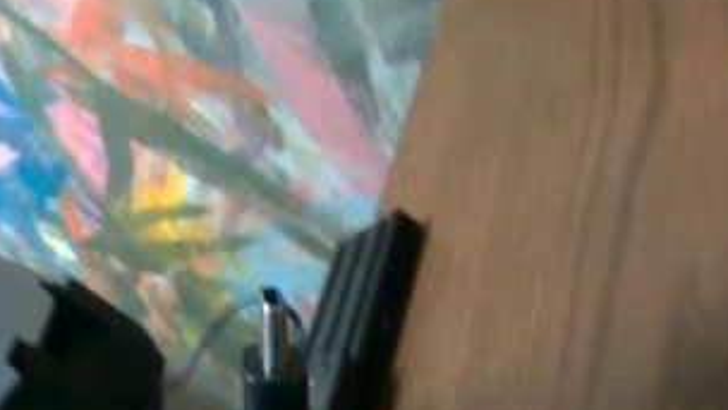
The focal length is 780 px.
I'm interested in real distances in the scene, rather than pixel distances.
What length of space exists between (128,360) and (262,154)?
71.7 cm

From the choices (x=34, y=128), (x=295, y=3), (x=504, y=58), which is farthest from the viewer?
(x=34, y=128)

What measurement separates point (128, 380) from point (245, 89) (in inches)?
26.22

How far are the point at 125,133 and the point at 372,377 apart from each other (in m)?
0.75

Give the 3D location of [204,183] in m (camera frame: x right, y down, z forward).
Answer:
(-0.226, -0.030, 1.084)

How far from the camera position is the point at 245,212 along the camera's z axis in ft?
3.63

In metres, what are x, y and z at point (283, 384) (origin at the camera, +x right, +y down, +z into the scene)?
(-0.009, 0.020, 0.084)

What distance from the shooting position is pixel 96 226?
121.7 centimetres

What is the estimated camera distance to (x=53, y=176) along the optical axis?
3.757ft

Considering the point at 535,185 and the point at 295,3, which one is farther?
the point at 295,3

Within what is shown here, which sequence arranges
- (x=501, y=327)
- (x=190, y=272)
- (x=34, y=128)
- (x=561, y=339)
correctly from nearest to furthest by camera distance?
(x=561, y=339), (x=501, y=327), (x=34, y=128), (x=190, y=272)

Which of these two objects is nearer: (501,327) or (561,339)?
(561,339)

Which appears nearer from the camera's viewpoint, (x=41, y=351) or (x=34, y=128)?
(x=41, y=351)

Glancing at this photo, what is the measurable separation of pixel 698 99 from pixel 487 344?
0.13m

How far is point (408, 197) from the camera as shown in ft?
1.69

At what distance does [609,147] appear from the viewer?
37.3cm

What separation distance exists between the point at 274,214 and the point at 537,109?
689 mm

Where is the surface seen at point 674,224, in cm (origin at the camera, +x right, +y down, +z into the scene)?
(11.5, 0.8, 31.1)

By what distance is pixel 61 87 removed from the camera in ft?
3.29

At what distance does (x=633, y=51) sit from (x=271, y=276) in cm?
86.3

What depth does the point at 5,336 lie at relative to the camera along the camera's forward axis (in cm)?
27.1

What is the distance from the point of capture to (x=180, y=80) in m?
0.95

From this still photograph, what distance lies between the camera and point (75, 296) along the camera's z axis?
0.31 meters
